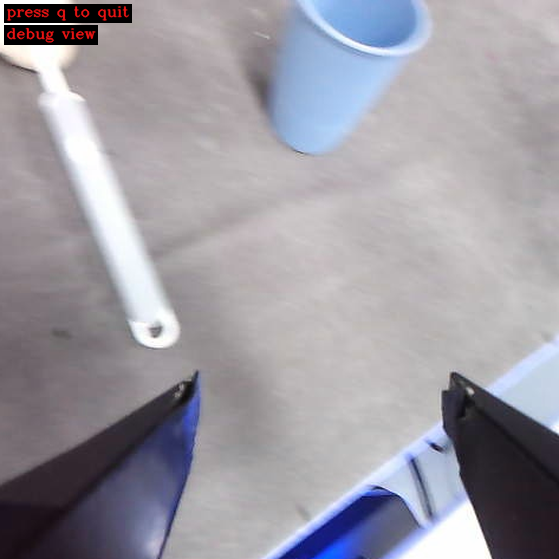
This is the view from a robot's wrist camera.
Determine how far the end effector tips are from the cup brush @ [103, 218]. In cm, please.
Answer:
21 cm in a straight line.
